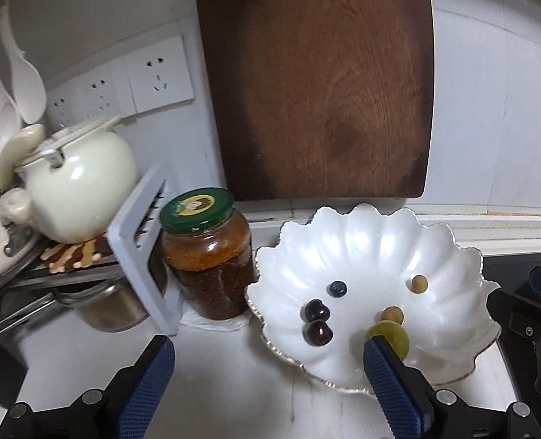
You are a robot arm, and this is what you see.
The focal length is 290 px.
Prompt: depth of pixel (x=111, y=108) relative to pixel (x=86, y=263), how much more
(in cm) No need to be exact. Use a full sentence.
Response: The additional distance from the camera to pixel (x=111, y=108), beyond pixel (x=86, y=263), is 8 cm.

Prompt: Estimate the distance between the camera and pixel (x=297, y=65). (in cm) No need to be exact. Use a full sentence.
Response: Seen from the camera, pixel (x=297, y=65) lies at a depth of 30 cm.

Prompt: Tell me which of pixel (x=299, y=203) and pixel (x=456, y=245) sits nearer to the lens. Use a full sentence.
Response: Comparing pixel (x=299, y=203) and pixel (x=456, y=245), the smaller distance from the camera belongs to pixel (x=456, y=245).

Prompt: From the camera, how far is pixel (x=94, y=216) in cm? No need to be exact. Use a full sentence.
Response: From the look of it, pixel (x=94, y=216) is 28 cm from the camera.

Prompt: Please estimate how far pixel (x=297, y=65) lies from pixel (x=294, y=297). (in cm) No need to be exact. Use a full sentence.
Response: Taking depth into account, pixel (x=297, y=65) and pixel (x=294, y=297) are 27 cm apart.

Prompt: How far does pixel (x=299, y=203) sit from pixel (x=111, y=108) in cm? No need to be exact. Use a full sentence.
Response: From pixel (x=111, y=108) to pixel (x=299, y=203) it is 31 cm.

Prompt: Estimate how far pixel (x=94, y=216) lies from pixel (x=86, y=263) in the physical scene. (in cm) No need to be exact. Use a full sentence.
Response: A string stretched from pixel (x=86, y=263) to pixel (x=94, y=216) would measure 5 cm.

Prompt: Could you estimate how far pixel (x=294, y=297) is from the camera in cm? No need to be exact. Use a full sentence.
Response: Along the camera's viewing axis, pixel (x=294, y=297) is 34 cm out.

